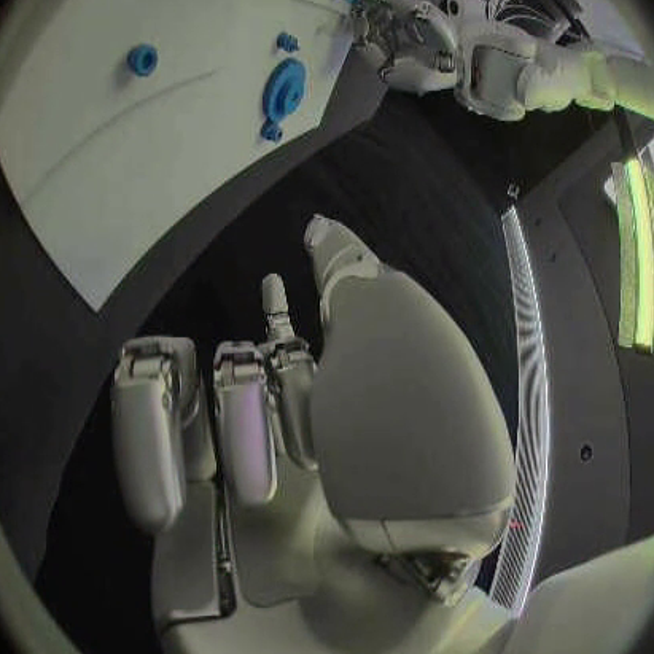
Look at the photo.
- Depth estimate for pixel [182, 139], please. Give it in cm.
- 11.8 cm
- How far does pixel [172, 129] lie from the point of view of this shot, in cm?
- 10.4 cm
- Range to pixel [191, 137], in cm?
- 12.5 cm
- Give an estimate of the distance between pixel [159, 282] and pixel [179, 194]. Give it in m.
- 0.096 m
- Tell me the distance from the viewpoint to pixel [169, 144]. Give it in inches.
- 4.3 in
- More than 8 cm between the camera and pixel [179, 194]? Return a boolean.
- True
